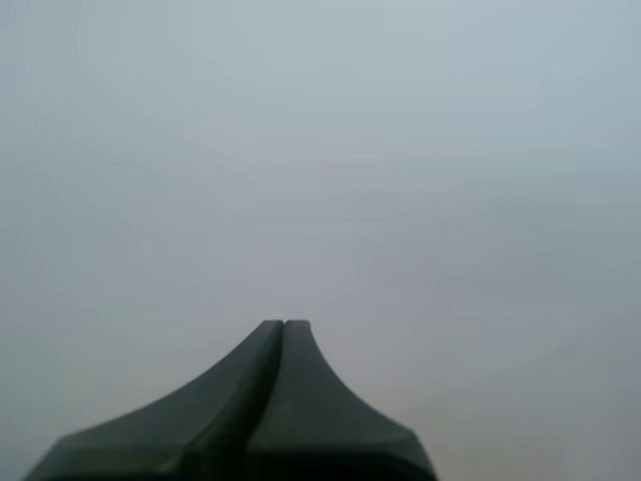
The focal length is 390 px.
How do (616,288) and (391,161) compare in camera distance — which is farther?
(616,288)

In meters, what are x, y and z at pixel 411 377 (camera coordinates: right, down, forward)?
(0.101, 0.167, 0.471)

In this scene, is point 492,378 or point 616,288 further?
point 492,378

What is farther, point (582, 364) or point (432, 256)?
point (582, 364)

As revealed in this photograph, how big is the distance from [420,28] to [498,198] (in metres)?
0.169

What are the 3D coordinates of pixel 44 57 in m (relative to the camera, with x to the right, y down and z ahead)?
(-0.248, -0.160, 0.338)

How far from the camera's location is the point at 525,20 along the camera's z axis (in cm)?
31.3

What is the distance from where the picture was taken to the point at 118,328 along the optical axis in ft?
1.481

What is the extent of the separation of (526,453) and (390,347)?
26.5 cm

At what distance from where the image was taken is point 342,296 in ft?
1.389

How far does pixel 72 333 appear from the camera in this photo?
1.498 feet

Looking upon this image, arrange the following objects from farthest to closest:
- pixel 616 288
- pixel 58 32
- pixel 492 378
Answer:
pixel 492 378 > pixel 616 288 > pixel 58 32

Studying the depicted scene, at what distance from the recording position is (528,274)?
406 mm

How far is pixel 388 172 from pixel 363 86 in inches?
3.13

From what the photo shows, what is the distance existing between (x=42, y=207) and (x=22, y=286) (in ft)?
0.347

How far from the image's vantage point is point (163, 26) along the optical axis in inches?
12.75

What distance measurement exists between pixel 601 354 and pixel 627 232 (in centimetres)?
15.6

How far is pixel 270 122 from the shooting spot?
0.348 m

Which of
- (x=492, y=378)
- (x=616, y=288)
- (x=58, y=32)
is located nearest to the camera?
(x=58, y=32)

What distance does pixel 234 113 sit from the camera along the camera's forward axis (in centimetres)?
34.6

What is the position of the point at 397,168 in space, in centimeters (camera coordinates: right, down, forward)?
(6.4, -6.6, 36.2)

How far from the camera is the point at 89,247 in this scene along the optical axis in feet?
1.332

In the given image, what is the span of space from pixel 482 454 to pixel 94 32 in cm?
65.2
